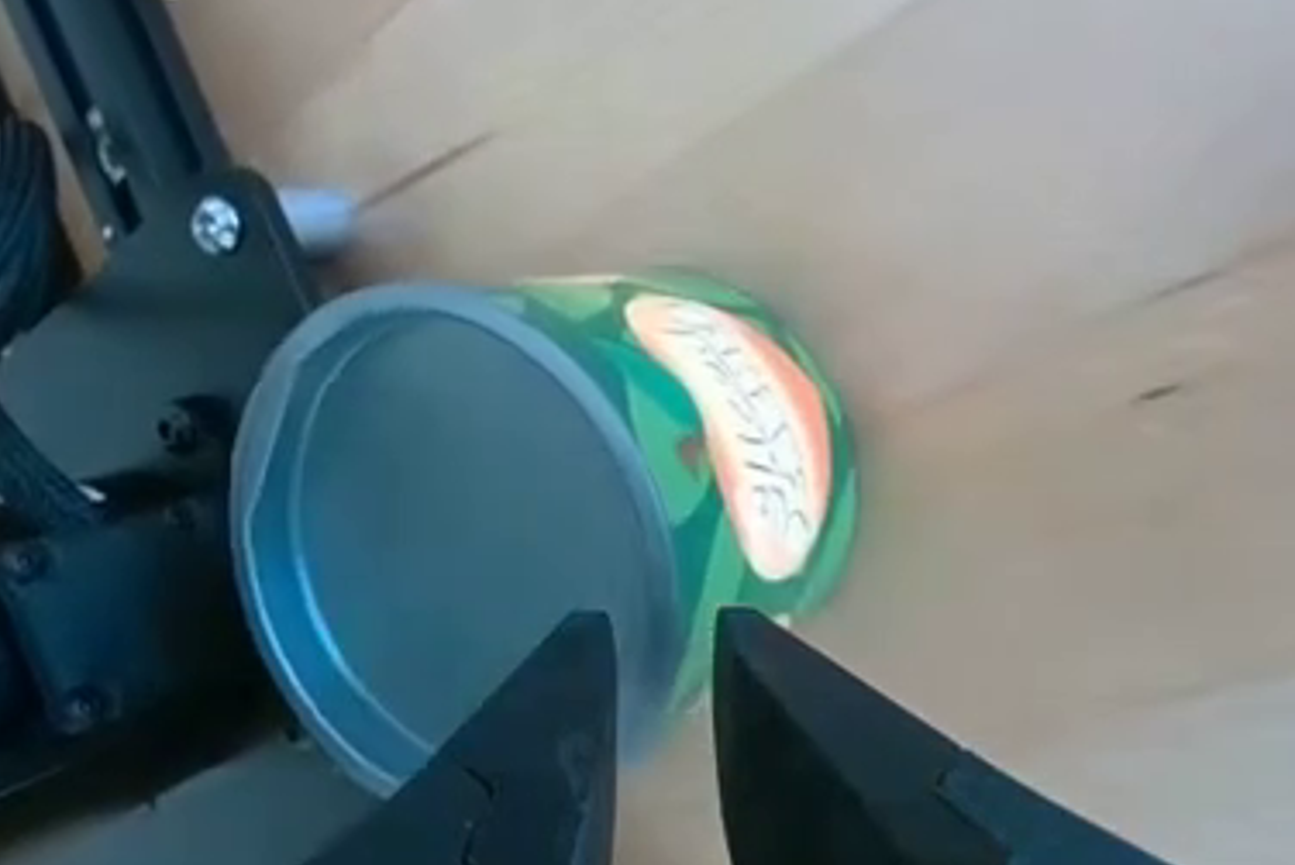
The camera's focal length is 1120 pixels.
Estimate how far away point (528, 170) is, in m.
0.19
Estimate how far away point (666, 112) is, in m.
0.17
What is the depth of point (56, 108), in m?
0.22
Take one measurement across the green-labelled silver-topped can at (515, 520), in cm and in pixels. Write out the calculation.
True span ≈ 8.8 cm
Edges: (240, 559), (854, 473)
Span in pixels = √((854 - 240)² + (559 - 473)²) = 620 px
